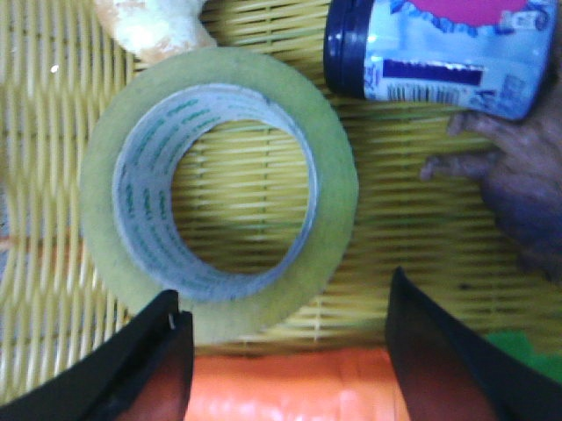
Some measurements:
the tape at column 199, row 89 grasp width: 0.110 m
